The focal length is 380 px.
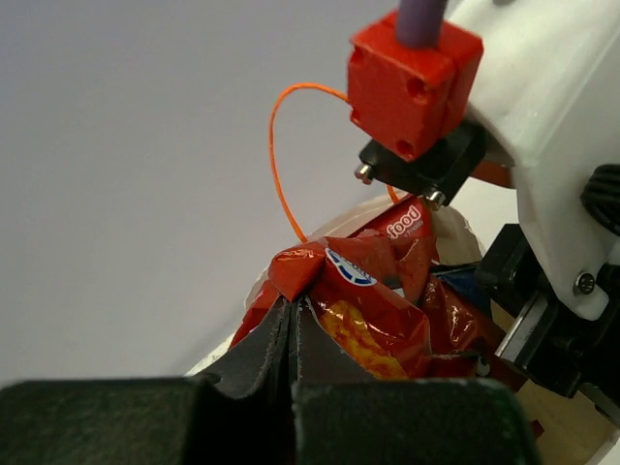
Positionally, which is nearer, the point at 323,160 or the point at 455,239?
the point at 455,239

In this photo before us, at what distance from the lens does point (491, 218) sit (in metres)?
0.525

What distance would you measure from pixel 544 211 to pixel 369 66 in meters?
0.050

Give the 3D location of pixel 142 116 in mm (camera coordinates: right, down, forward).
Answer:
(-172, -118, 372)

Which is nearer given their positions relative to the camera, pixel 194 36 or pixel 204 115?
pixel 194 36

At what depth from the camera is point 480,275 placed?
4.49 inches

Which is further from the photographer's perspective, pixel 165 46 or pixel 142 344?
pixel 142 344

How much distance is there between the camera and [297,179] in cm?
52.1

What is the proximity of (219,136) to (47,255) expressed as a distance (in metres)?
0.219

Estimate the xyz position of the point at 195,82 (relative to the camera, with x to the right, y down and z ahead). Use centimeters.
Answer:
(-12.4, -15.6, 38.3)

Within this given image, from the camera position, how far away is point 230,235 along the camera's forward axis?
1.662 ft

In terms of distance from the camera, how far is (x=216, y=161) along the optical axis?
440 mm

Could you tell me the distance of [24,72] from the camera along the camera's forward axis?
307 millimetres

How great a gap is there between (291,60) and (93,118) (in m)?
0.215

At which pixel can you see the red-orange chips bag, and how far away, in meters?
(373, 330), 0.134 meters

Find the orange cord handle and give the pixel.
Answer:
[271,146]

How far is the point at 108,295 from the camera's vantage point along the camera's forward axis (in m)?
0.453

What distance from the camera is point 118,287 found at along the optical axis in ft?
1.489

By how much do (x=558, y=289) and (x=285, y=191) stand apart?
447 millimetres
